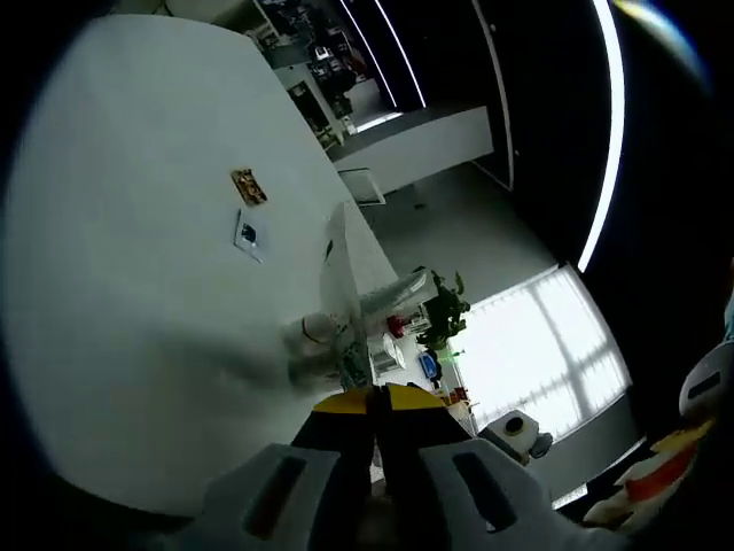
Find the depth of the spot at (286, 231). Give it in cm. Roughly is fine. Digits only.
40
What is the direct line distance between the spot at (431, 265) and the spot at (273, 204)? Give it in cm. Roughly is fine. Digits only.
276
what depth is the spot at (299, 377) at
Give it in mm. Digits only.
254
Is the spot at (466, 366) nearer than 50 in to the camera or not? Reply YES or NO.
NO
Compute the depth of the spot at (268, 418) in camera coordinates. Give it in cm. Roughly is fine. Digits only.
19
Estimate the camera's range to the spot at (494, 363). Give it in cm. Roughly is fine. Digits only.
213
